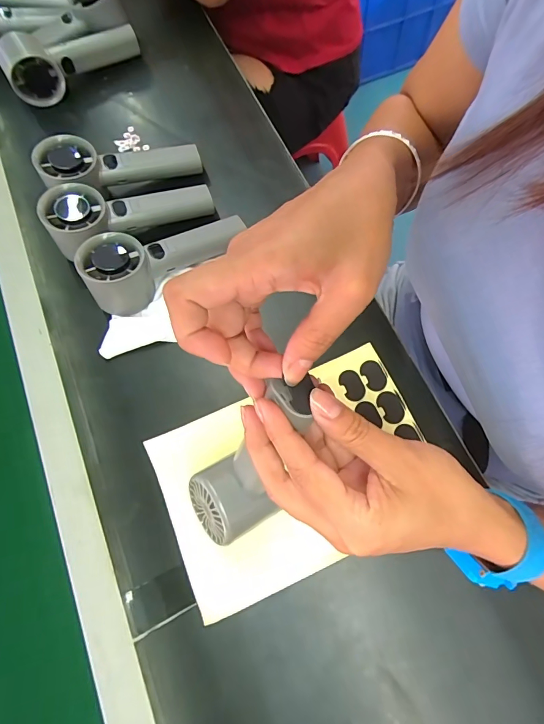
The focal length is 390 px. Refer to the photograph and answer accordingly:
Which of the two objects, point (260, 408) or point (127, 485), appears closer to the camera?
point (260, 408)

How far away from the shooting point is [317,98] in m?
0.675

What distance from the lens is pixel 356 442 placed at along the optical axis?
0.200m

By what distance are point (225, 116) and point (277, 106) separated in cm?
22.1

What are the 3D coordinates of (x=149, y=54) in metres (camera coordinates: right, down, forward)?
(-0.155, -0.395, 0.492)

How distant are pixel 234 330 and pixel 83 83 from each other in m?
0.488

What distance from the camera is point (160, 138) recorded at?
0.479 metres

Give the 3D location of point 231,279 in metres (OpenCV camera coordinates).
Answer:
(-0.017, -0.036, 0.167)

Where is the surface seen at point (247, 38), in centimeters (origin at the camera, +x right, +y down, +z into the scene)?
(-3.8, -50.2, 58.6)

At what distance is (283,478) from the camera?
0.704 feet

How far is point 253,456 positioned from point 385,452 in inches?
2.78

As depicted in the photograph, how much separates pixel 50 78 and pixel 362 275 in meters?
0.509

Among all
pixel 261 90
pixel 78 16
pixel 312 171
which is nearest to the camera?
pixel 78 16

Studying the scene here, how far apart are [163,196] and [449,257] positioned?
0.991 feet

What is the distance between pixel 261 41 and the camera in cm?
59.9

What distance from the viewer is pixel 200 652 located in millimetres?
309

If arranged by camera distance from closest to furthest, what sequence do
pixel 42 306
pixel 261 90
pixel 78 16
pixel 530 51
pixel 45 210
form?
pixel 530 51 → pixel 45 210 → pixel 42 306 → pixel 78 16 → pixel 261 90

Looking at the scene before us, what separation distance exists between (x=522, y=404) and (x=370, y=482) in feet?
0.304

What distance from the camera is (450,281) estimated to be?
8.89 inches

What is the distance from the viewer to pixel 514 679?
292 mm

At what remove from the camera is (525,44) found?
16.8 cm

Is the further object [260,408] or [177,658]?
[177,658]

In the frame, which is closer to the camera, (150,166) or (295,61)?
(150,166)
